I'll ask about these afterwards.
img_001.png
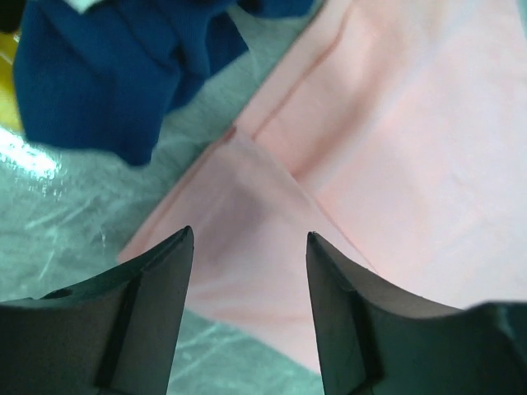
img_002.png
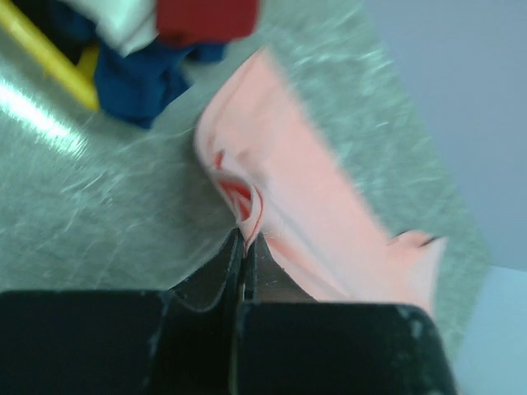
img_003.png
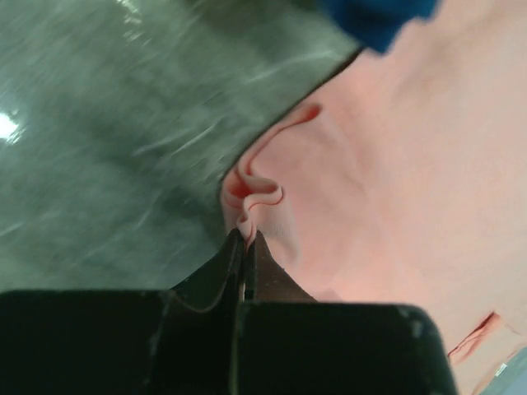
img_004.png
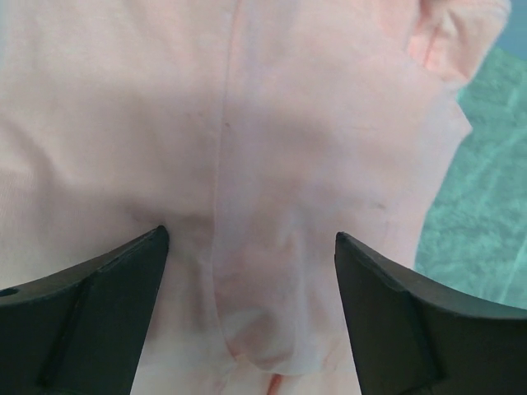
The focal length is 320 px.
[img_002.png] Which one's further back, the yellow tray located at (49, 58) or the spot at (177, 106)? spot at (177, 106)
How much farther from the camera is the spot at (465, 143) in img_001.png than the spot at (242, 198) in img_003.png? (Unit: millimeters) 132
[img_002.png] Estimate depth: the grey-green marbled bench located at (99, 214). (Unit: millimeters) 291
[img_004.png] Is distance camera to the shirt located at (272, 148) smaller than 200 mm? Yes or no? yes
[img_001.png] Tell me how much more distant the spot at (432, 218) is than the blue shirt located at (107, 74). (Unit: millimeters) 200
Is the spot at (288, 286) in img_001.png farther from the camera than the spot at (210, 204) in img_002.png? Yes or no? no
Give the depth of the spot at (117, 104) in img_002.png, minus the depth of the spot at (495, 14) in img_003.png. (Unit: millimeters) 40
